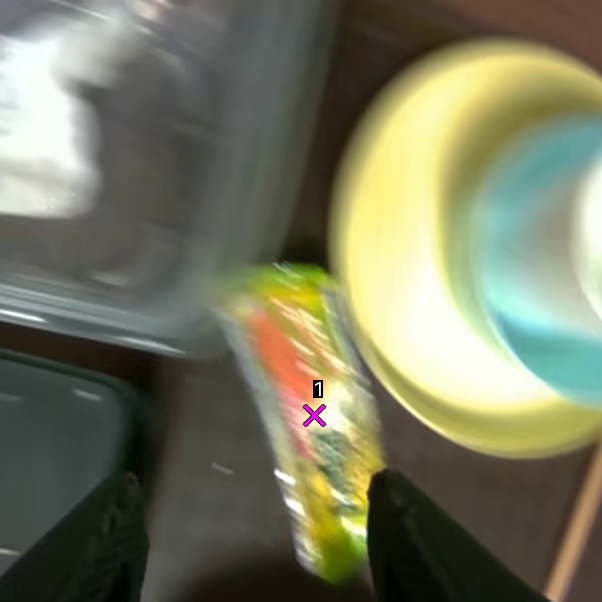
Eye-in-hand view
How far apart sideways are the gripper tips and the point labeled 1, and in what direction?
Right: 2.9 centimeters.

